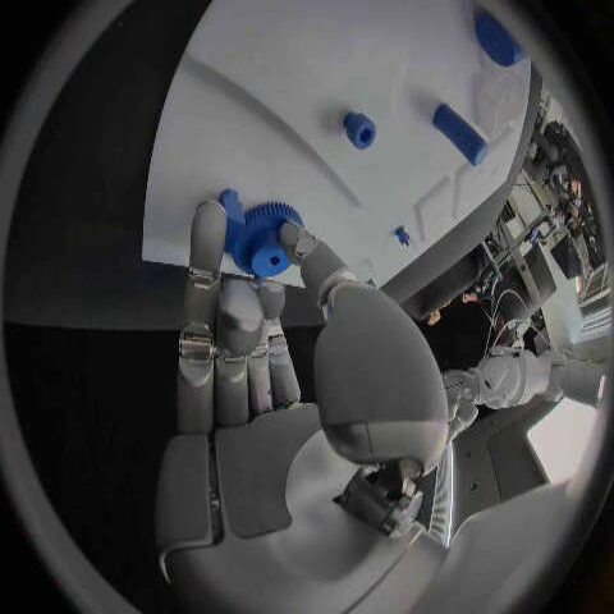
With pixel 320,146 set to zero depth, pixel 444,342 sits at 192.5 centimetres.
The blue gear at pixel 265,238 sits 11.9 centimetres from the camera.
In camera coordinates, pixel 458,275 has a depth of 96.0 centimetres.
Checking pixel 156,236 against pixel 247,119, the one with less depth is pixel 247,119.
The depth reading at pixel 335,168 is 9.1 centimetres.
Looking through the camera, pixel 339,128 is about 7.0 centimetres away.
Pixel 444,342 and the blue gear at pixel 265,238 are 284.6 centimetres apart.
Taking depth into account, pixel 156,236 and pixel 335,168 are 12.4 centimetres apart.
